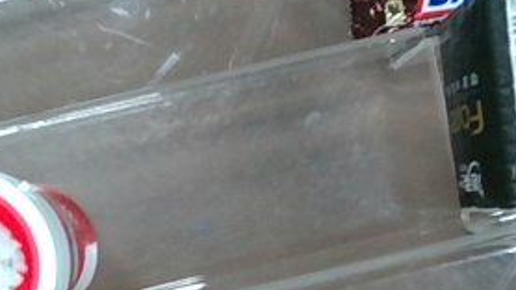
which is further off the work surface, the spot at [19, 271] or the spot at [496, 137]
The one that's higher is the spot at [19, 271].
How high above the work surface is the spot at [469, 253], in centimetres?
The spot at [469, 253] is 14.4 cm above the work surface.
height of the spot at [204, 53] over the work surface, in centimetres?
The spot at [204, 53] is 0.0 cm above the work surface.
